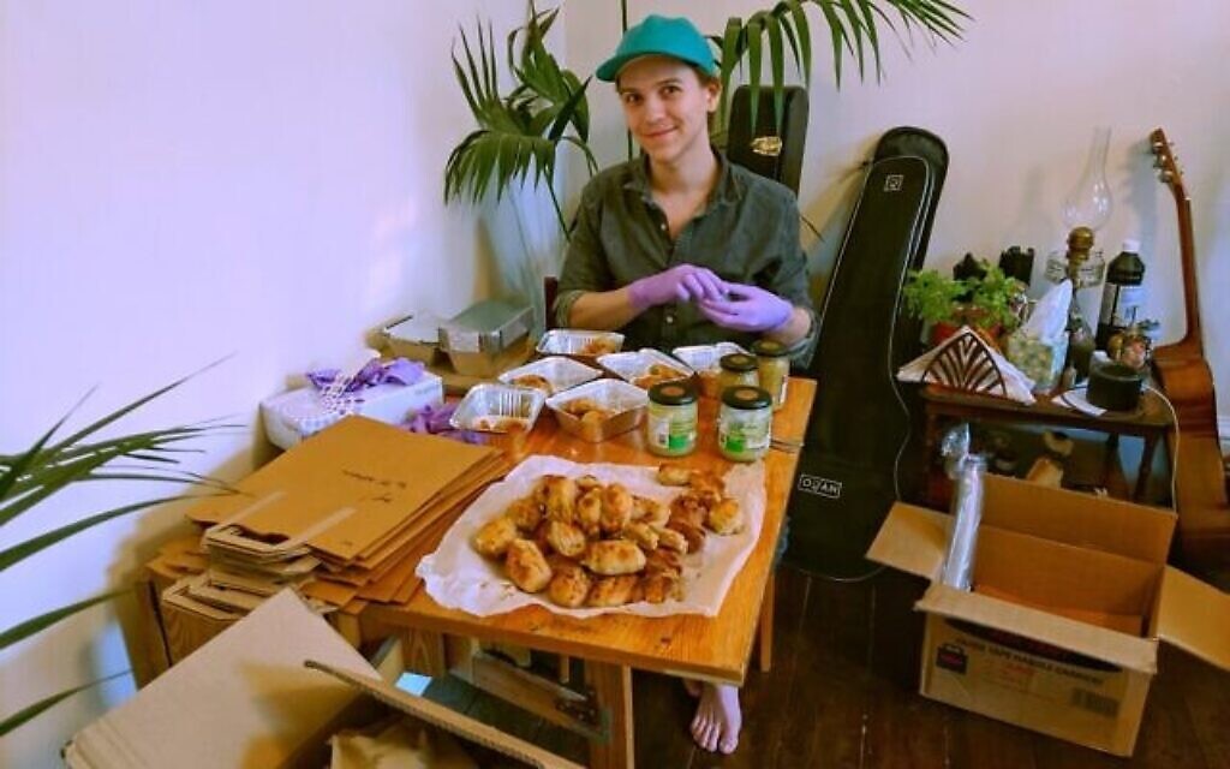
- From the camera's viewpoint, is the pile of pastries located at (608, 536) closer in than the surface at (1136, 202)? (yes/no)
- yes
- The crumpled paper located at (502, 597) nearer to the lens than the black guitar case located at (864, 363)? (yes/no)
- yes
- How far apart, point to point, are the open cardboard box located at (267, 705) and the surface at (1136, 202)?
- It comes to 2407 millimeters.
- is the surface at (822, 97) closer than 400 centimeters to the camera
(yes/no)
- yes
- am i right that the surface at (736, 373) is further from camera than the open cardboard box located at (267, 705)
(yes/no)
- yes
